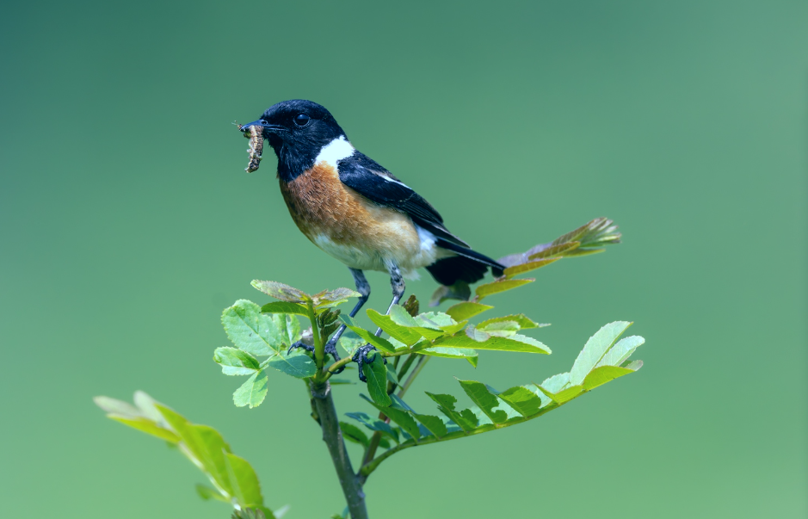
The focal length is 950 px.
Please tell me the depth of the bird as seen from the camera. Give it in inches. Round it. Number only. 15
